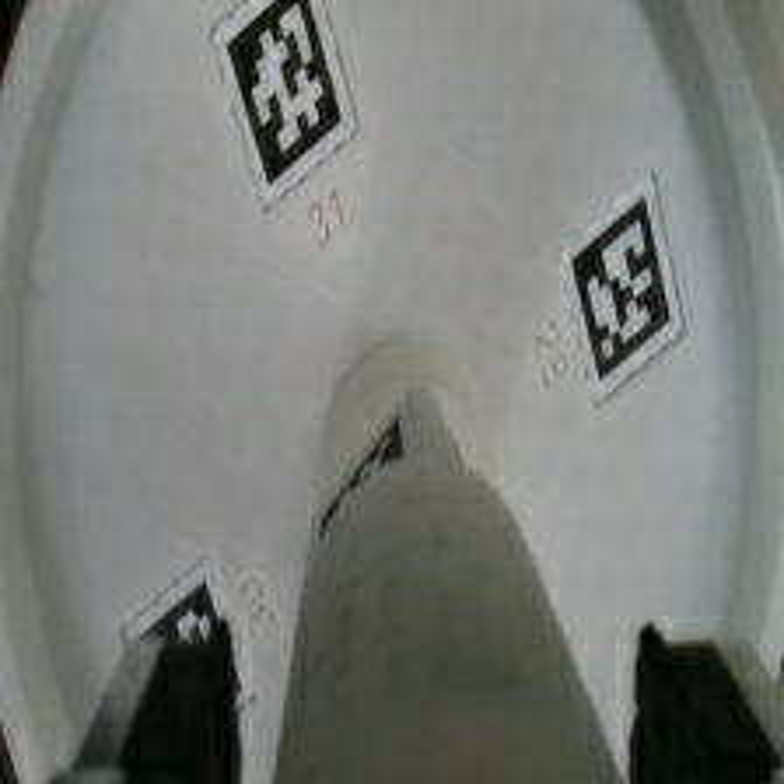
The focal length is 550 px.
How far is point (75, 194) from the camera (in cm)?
12.8
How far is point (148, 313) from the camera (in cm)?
13.3
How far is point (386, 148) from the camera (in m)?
0.132
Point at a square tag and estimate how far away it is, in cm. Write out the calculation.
Location: (617, 278)
Endpoints: (567, 302), (673, 279)
Apparent size = sqrt((673 - 567)^2 + (302 - 279)^2) = 108 px
Physical size ≈ 2.7 cm
Depth = focal length * physical size / apparent size = 550 * 2.7 / 108 = 13.8 cm
